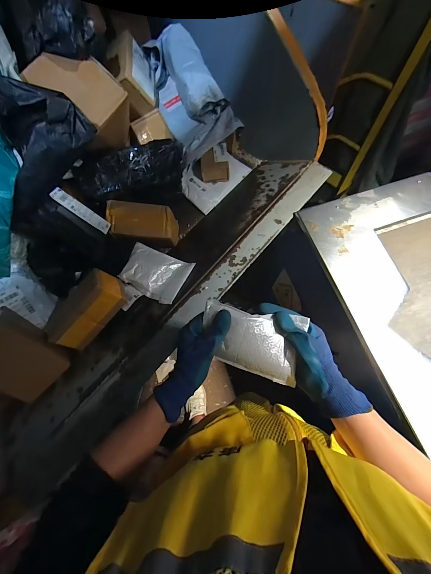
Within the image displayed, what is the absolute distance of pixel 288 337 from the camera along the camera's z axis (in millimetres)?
398

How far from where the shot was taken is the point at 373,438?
345 millimetres

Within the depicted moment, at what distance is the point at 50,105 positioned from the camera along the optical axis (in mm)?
398

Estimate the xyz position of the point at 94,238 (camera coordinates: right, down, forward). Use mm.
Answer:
(-260, -104, 554)

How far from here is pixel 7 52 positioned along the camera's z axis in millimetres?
448

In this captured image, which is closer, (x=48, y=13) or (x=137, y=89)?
(x=48, y=13)

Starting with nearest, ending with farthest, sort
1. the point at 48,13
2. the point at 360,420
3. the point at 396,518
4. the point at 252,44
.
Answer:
the point at 396,518 → the point at 360,420 → the point at 48,13 → the point at 252,44

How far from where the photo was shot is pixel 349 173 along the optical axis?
4.932 ft

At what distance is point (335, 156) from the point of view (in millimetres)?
1489

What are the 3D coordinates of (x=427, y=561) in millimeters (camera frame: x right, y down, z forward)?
(151, 196, 183)

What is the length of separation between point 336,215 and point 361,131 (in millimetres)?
1031

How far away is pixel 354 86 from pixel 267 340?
1.538m

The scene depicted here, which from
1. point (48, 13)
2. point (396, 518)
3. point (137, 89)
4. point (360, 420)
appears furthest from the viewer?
point (137, 89)

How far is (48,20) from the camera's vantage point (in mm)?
448

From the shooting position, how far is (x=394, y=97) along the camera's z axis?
1.121 metres

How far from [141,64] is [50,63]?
9.48 inches

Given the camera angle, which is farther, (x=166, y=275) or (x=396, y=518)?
(x=166, y=275)

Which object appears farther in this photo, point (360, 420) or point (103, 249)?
point (103, 249)

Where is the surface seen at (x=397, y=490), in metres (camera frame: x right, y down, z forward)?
(0.173, 0.194, 0.244)

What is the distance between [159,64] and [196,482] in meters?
0.890

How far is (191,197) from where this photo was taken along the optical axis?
77.5cm

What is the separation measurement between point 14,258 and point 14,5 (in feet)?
1.542

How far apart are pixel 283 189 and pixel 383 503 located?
2.128ft
